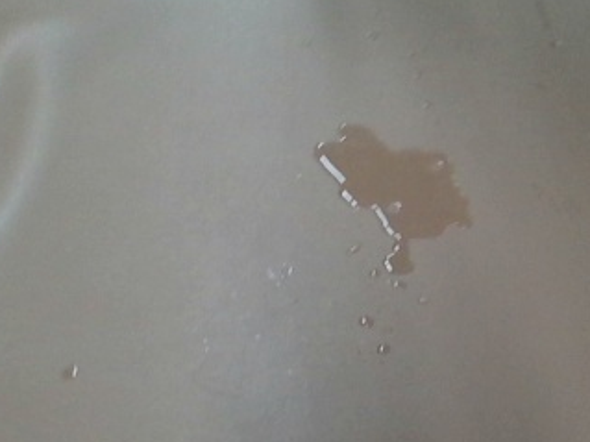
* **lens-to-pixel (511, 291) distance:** 58.2 cm
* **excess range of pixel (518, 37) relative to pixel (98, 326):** 23.2 cm
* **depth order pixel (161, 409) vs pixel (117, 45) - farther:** Pixel (117, 45)
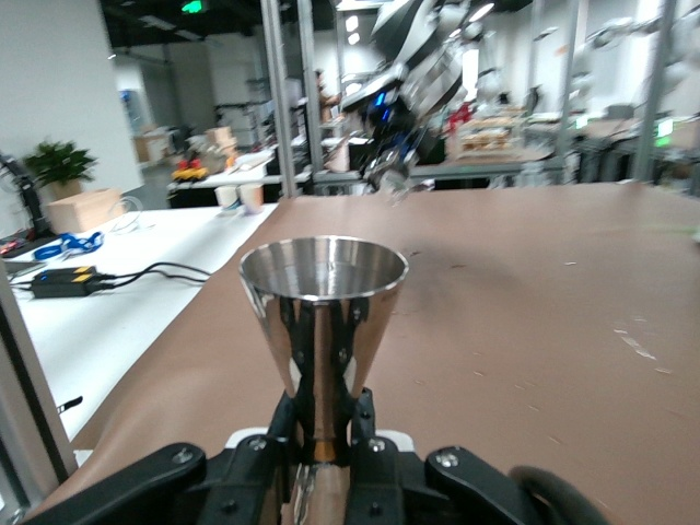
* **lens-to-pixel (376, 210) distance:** 124.5 cm
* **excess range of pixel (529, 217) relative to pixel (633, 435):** 69.7 cm
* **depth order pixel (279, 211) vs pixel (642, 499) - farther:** Pixel (279, 211)
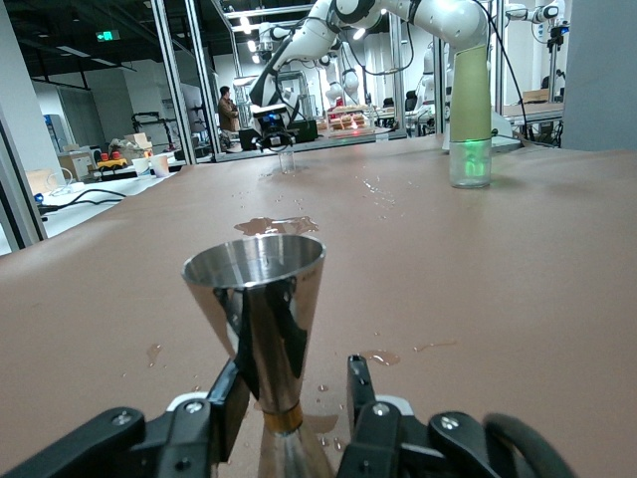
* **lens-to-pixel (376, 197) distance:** 72.0 cm
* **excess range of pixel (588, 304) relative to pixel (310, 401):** 6.2 cm
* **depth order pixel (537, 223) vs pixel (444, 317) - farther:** Pixel (537, 223)
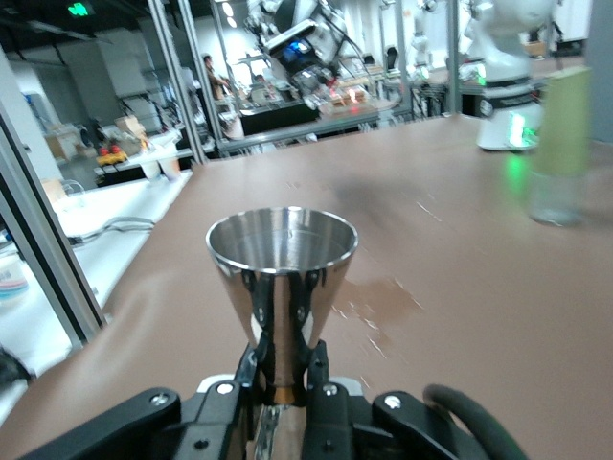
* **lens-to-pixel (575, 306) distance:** 43.1 cm
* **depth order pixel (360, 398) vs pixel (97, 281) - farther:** Pixel (97, 281)
